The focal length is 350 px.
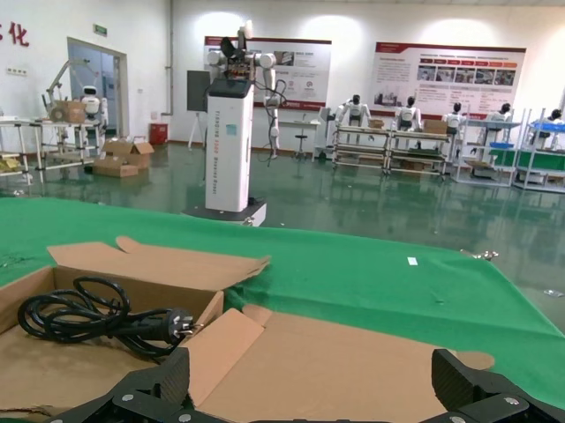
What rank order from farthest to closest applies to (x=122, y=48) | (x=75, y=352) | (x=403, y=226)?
1. (x=122, y=48)
2. (x=403, y=226)
3. (x=75, y=352)

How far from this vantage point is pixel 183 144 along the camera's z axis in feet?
22.933

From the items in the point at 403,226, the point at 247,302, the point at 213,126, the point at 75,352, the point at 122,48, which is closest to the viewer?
the point at 75,352

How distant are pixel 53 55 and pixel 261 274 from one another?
5.927m

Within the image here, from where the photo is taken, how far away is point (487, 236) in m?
3.285

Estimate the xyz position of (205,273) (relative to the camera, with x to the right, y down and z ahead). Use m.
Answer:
(-0.125, 0.095, 0.545)

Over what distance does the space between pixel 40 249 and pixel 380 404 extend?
0.644m

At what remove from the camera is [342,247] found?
29.19 inches

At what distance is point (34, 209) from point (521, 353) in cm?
103.4

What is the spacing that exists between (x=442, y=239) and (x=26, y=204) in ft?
10.179

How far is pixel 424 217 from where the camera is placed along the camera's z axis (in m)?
3.745

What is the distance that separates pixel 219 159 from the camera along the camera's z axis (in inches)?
100.87

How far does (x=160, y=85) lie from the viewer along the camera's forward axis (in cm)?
674.2

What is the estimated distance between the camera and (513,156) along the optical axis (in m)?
5.213

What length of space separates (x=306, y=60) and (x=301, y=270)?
622.2 centimetres

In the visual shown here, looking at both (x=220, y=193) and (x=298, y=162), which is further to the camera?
(x=298, y=162)

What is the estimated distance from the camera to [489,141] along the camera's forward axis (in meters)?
5.545

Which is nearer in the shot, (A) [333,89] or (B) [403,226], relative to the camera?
(B) [403,226]

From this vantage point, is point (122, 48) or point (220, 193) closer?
point (220, 193)

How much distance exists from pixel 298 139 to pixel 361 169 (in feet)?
4.423

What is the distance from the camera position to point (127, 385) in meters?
0.116

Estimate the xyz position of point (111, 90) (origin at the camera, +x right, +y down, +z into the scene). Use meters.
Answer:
(-3.016, -2.157, 5.990)

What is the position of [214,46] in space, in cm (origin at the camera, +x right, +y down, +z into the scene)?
(-130.5, -311.1, 638.1)
